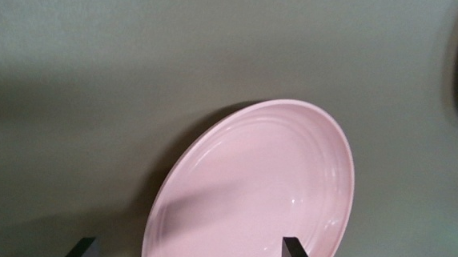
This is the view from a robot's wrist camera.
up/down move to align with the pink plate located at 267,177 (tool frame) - 13 millimetres up
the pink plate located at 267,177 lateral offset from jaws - 57 millimetres right
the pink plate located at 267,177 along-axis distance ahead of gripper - 92 millimetres
